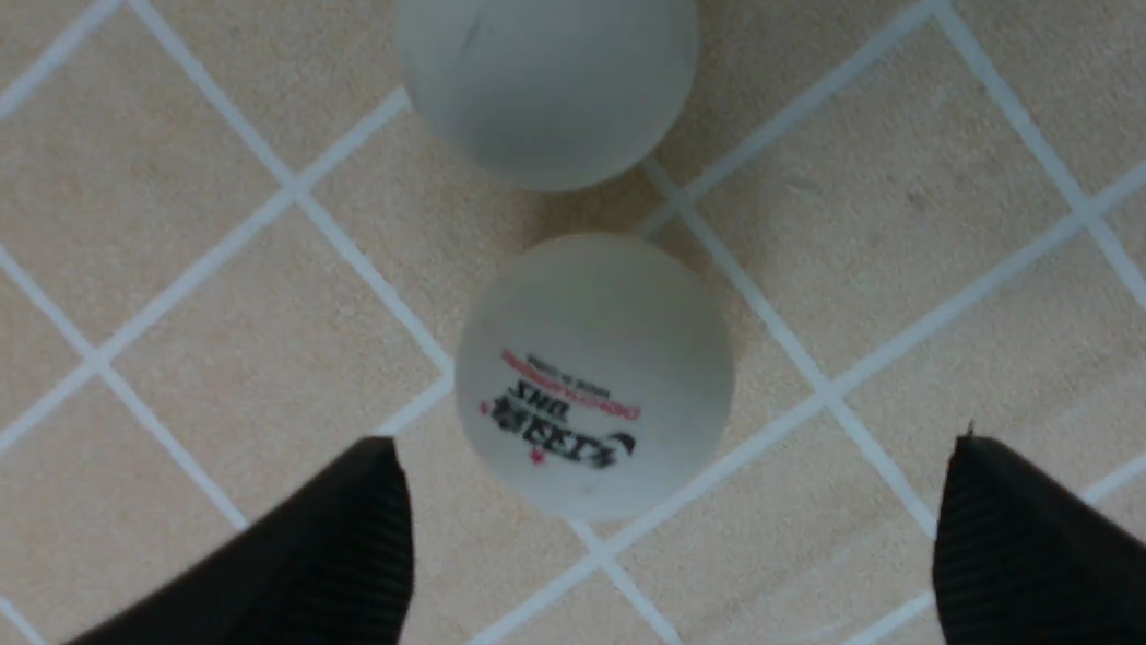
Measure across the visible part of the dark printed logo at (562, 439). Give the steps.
Physical size ≈ 1.7 cm
Opposite edges: (492, 402), (612, 465)
Size in pixels = √((612 − 492)² + (465 − 402)²) = 136 px
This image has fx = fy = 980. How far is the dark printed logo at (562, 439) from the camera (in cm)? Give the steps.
Distance from the camera = focal length × physical size / size in pixels = 980 × 1.7 / 136 = 12.2 cm
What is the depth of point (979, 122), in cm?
14.8
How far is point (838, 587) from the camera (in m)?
0.166
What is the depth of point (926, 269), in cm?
15.3
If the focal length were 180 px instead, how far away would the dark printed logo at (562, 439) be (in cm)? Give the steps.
Distance from the camera = focal length × physical size / size in pixels = 180 × 1.7 / 136 = 2.2 cm
